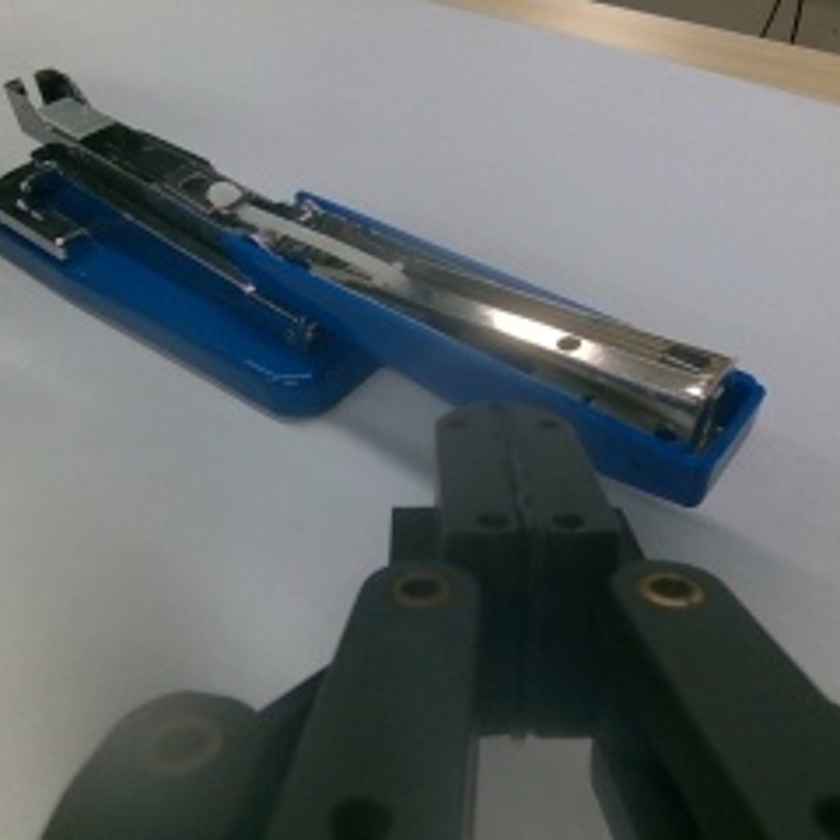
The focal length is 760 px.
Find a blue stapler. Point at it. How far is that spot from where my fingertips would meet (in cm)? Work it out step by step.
Where the fingertips would meet: at (489, 463), depth ≈ 11.2 cm
Blue stapler: at (292, 295), depth ≈ 16.5 cm
Forward = object depth − fingertip depth = 16.5 − 11.2 = 5.3 cm
Right of the fingertips ≈ -3.8 cm
Down from the fingertips ≈ -3.3 cm
Distance = √(forward² + right² + down²) = √(5.3² + (-3.8)² + (-3.3)²) = 7.3 cm
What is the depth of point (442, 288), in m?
0.148
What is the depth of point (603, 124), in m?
0.261
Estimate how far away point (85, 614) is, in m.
0.140
